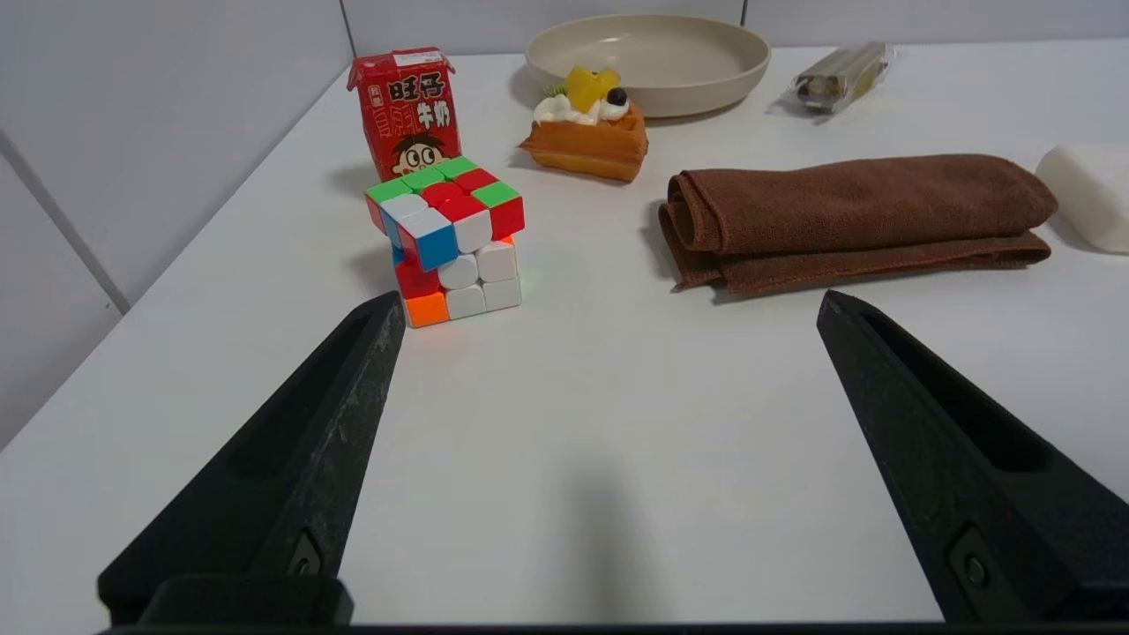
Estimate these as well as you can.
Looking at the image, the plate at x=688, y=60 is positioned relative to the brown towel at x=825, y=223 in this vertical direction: up.
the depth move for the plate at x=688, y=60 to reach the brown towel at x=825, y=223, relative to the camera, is closer
